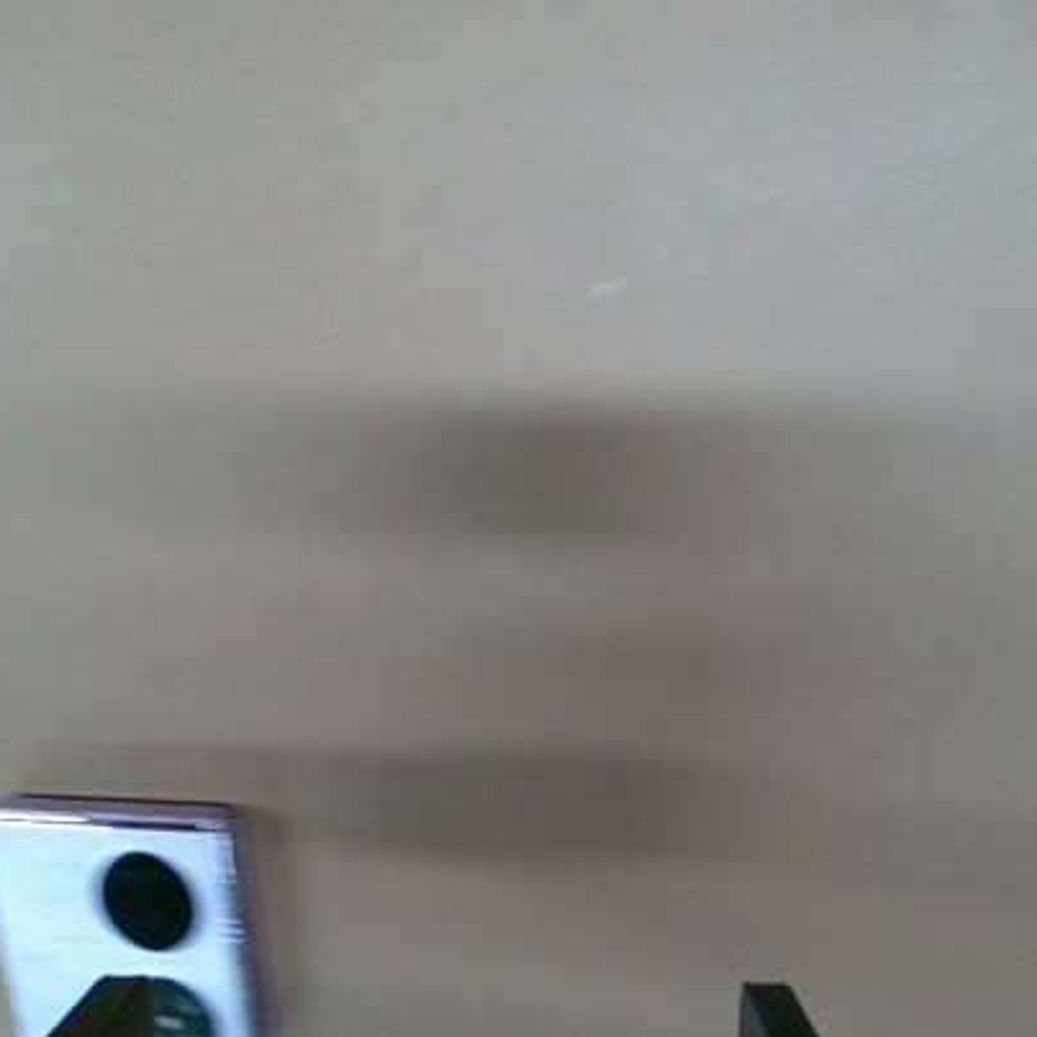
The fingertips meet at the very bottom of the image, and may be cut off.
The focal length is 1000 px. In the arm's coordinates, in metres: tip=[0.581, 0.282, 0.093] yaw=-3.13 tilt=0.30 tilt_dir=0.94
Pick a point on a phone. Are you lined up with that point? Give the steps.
Phone: pixel (134, 940)
Where the gripper would land: (540, 744)
Gap right in the picture: about -0.115 m
Gap up in the picture: about -0.062 m
Picture right, in the arm's axes = (cos(yaw), sin(yaw)) = (cos(-3.13), sin(-3.13)) = (-1.000, -0.012)
Picture up, in the arm's axes = (-sin(yaw), cos(yaw)) = (0.012, -1.000)
Move = gap right * picture right + gap up * picture up = -0.115 * (-1.000, -0.012) + (-0.062) * (0.012, -1.000) = (0.114, 0.063) m
New position = tip + move = (0.581, 0.282) + (0.114, 0.063) = (0.695, 0.345) m
Distance to move = sqrt(0.114^2 + 0.063^2) = 0.130 m
Lined up (within 0.02 m)? 0.130 >= 0.02, so no
